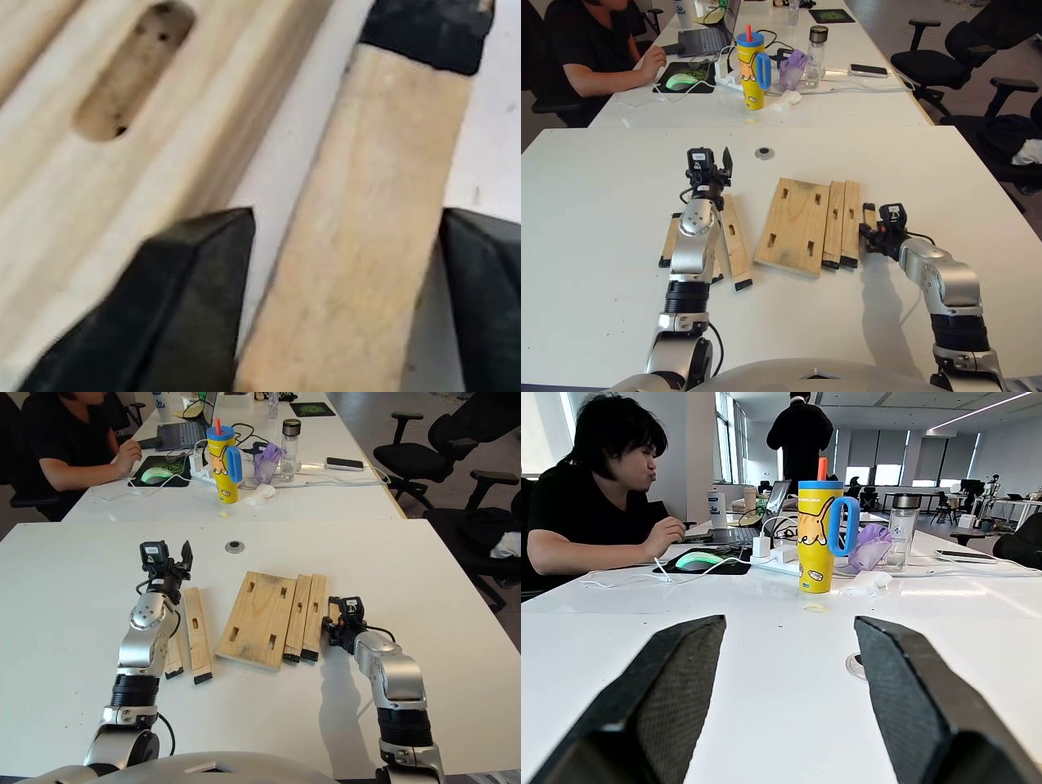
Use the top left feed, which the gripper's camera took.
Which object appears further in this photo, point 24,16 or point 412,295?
point 24,16

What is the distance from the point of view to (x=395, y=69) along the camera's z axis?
100 millimetres

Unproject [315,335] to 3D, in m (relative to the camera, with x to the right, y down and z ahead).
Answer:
(0.010, 0.024, 0.081)

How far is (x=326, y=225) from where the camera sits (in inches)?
3.50

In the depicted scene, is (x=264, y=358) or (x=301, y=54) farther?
(x=301, y=54)

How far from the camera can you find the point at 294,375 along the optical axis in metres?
0.08

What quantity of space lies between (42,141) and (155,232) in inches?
1.26

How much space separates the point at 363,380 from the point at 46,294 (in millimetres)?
58

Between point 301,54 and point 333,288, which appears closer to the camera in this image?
point 333,288

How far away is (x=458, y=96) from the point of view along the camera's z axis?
3.76 inches

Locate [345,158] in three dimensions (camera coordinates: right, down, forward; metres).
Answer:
(0.017, -0.008, 0.094)

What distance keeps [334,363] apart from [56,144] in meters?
0.07

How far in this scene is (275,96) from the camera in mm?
118

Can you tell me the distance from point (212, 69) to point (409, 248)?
56 mm

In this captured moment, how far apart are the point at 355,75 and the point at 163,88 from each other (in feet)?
0.13

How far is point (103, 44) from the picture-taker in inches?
4.39

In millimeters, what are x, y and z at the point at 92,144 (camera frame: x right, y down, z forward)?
(-33, -10, 101)

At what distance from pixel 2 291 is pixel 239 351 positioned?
4.3 centimetres

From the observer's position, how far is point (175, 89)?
10.4 centimetres

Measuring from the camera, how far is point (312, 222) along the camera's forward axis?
3.52 inches

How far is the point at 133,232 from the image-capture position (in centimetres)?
9.2
